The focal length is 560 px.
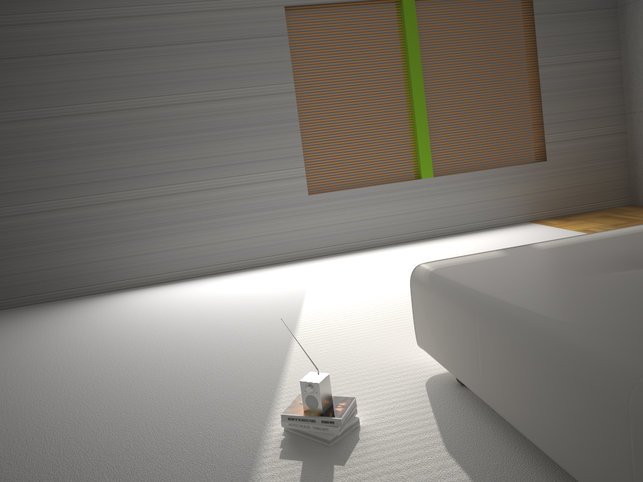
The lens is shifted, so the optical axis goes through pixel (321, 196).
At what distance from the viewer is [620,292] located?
195cm

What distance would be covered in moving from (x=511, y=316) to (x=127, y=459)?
1614 mm

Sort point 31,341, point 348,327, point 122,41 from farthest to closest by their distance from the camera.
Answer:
point 122,41 → point 31,341 → point 348,327

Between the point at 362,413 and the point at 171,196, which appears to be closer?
the point at 362,413

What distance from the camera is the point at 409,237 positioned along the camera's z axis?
6049 mm

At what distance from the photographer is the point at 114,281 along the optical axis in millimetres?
5428

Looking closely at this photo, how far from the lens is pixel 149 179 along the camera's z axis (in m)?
5.43

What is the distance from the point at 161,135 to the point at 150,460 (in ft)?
12.2

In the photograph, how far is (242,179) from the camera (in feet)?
18.5

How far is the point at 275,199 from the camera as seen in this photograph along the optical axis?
18.7 feet

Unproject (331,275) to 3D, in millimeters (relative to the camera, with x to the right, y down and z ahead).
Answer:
(93, 704, 4973)

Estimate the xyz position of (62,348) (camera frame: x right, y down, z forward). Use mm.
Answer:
(-1781, 1046, 3817)

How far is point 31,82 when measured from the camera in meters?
5.16

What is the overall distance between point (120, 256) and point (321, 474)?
157 inches

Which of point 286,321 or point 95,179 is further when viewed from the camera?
point 95,179

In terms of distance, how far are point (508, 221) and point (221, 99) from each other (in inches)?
135

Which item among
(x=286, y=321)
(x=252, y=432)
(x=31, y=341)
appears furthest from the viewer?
(x=31, y=341)

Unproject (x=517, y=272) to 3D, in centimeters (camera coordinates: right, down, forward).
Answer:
(84, 32, 237)

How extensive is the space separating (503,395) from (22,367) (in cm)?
302

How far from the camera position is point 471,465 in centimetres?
192

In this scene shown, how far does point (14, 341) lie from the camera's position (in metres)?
4.15

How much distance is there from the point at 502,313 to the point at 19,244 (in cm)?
478

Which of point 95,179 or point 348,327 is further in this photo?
point 95,179
